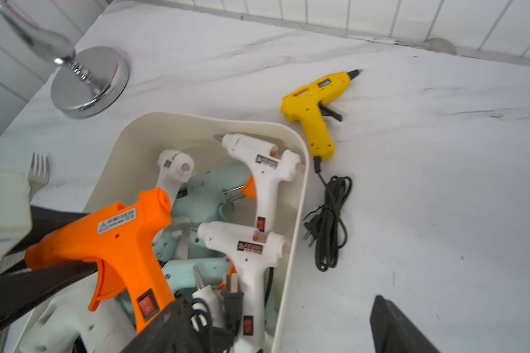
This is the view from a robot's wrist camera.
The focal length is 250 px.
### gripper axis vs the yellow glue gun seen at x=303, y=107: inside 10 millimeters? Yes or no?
No

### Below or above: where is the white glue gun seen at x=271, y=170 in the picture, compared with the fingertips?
In the picture, the white glue gun seen at x=271, y=170 is above the fingertips.

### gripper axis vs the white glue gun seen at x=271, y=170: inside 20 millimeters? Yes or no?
No

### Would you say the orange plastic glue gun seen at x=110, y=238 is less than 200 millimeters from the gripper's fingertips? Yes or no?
Yes

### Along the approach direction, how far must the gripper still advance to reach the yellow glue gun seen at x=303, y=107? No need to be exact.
The yellow glue gun seen at x=303, y=107 is 30 centimeters ahead.

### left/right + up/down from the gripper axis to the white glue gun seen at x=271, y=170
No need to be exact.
In the gripper's frame, pointing the fingers straight at the white glue gun seen at x=271, y=170 calls for a shift of 1 centimeter left and 4 centimeters down.

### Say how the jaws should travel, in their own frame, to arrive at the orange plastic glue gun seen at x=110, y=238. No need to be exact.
Using the gripper's own axes, the move from the fingertips to the orange plastic glue gun seen at x=110, y=238 is 12 centimeters left, 3 centimeters down and 8 centimeters forward.

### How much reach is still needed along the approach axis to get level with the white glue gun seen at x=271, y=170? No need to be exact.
Around 19 centimeters forward.

